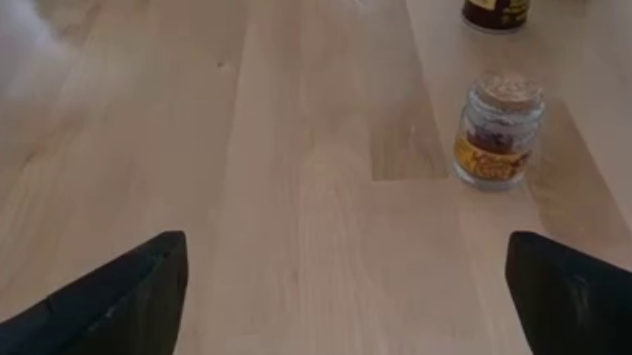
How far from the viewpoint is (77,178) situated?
1.024 feet

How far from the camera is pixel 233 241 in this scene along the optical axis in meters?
0.277

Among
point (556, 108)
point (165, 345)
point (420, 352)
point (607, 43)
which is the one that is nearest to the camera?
point (165, 345)

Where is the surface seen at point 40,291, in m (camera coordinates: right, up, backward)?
(-0.135, -0.056, -0.260)

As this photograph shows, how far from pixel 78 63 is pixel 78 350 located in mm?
372

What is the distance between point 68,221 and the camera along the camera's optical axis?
0.950 feet

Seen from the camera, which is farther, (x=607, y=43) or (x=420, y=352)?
(x=607, y=43)

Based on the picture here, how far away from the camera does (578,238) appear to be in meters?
0.272

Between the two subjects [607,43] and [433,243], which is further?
[607,43]

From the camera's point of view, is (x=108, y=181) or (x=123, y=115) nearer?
(x=108, y=181)

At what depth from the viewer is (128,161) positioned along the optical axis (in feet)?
1.047

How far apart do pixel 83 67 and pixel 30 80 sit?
0.038 m

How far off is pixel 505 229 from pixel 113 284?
0.233 meters

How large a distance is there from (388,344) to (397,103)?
0.165 meters

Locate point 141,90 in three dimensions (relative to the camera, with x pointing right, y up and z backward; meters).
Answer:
(-0.120, 0.060, -0.366)

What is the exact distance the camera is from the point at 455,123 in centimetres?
33.2

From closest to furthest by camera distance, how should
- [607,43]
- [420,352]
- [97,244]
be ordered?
1. [420,352]
2. [97,244]
3. [607,43]

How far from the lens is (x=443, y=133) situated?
1.071 ft

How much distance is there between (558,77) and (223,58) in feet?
0.761

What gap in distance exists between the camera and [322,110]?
34.5cm

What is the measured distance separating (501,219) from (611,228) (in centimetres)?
5.4

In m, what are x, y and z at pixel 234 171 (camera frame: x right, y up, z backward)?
(-0.047, 0.004, -0.311)

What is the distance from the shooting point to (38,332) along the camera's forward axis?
66 mm
